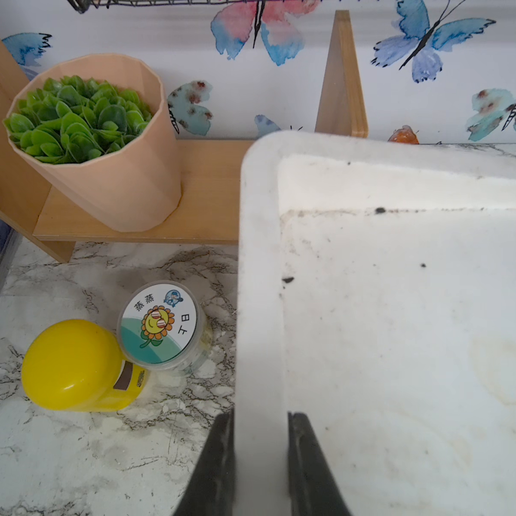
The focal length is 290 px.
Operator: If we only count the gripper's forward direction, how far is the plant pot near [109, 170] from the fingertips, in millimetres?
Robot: Roughly 175 mm
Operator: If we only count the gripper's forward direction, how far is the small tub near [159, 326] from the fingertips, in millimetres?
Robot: Roughly 162 mm
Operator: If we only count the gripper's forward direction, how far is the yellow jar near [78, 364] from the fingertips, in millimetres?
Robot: Roughly 118 mm
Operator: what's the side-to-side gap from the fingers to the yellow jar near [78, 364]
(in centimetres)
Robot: Left by 15.0 cm
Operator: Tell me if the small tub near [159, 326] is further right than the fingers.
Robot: No
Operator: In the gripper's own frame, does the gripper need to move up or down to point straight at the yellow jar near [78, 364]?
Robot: Down
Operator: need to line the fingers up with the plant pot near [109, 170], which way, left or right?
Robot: Left
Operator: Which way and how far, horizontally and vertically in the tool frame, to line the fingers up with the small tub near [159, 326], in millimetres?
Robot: Left by 94 mm, down by 92 mm
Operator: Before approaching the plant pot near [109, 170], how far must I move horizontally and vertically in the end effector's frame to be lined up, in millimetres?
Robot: Left by 118 mm, up by 45 mm
